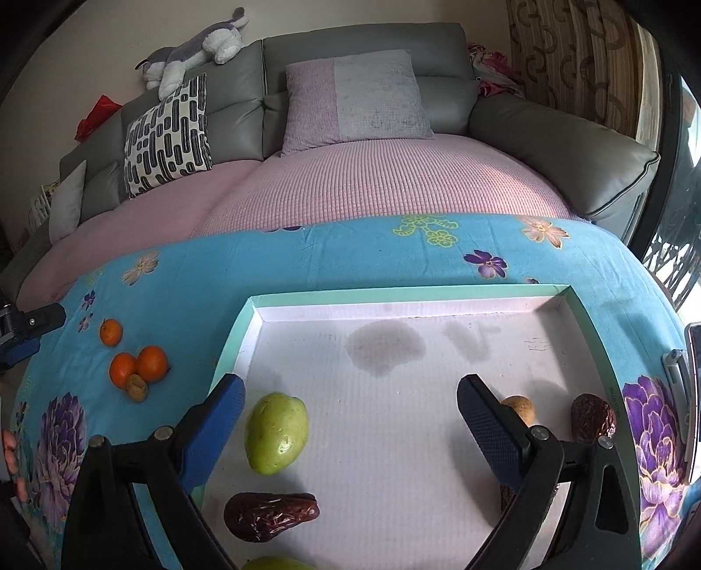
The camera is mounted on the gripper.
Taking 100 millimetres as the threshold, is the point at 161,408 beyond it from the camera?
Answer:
Yes
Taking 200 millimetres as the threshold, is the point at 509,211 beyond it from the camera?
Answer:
Yes
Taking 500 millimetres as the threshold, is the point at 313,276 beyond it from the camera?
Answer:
No
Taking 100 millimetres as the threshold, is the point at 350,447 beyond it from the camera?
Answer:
Yes
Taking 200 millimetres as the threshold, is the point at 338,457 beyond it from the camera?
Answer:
No
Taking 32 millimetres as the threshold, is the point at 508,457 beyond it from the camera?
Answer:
Yes
